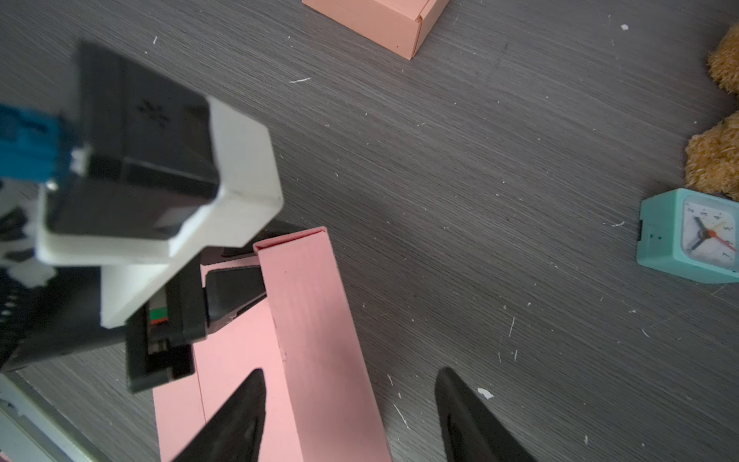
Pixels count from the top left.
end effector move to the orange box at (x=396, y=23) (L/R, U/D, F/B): right by 47mm, up by 147mm, forward by 257mm
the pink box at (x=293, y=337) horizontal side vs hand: left
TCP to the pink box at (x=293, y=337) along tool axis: 33mm
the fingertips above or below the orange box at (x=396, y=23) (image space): below
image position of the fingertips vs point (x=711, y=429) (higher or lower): higher
